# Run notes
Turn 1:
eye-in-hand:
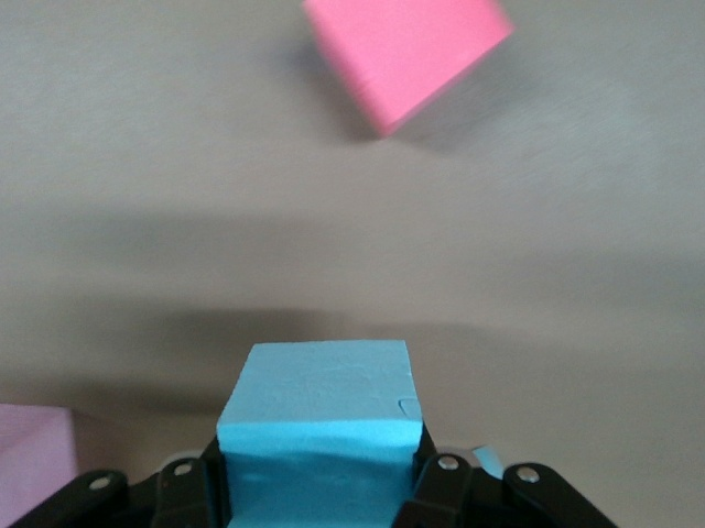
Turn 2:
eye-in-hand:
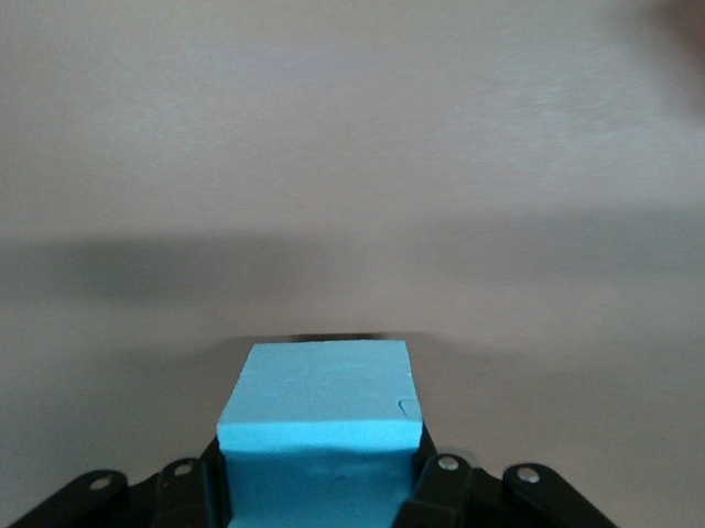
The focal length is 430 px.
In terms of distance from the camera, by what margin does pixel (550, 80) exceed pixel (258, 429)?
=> 5.5 centimeters
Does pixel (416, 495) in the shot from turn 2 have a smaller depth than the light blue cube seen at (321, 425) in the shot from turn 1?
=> yes
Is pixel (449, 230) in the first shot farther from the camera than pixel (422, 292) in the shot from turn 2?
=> yes
